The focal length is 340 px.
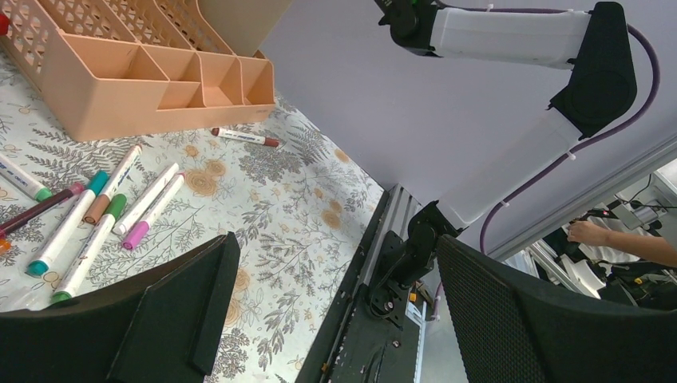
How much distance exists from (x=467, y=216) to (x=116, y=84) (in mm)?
450

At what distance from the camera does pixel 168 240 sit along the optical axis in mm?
365

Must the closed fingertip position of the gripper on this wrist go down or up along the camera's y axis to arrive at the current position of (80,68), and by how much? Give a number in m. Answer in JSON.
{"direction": "up", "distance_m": 0.142}

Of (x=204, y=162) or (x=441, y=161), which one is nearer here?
(x=204, y=162)

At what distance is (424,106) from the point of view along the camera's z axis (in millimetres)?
764

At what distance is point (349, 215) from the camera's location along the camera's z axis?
24.61 inches

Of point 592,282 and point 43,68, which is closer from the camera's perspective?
point 43,68

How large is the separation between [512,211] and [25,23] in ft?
2.869

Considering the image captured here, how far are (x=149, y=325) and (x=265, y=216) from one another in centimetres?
40.8

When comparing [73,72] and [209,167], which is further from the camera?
[209,167]

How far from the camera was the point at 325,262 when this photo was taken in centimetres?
50.3

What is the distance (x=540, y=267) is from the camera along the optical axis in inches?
49.85

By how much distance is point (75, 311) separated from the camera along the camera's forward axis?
0.062 metres

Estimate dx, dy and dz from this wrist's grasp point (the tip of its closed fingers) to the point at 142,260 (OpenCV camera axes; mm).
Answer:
(-192, 45, 185)

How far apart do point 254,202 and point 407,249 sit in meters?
0.240

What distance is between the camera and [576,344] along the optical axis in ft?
0.197

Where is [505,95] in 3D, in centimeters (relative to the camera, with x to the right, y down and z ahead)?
(34.5, -20.8, 71.0)

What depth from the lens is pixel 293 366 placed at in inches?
14.38

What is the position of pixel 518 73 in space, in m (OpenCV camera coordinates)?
(0.359, -0.246, 0.685)

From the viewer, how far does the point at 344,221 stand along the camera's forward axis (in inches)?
23.72

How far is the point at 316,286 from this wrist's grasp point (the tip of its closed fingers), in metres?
0.330

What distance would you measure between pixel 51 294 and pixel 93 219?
7.6 cm

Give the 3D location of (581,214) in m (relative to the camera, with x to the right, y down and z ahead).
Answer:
(0.518, 0.041, 0.729)

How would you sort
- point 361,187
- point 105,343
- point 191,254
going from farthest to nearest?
point 361,187
point 191,254
point 105,343

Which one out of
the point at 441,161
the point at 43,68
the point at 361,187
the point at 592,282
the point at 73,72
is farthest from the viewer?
the point at 592,282

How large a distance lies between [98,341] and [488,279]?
0.305 feet

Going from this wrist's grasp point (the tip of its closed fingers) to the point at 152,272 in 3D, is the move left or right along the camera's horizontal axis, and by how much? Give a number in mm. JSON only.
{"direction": "left", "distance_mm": 52}
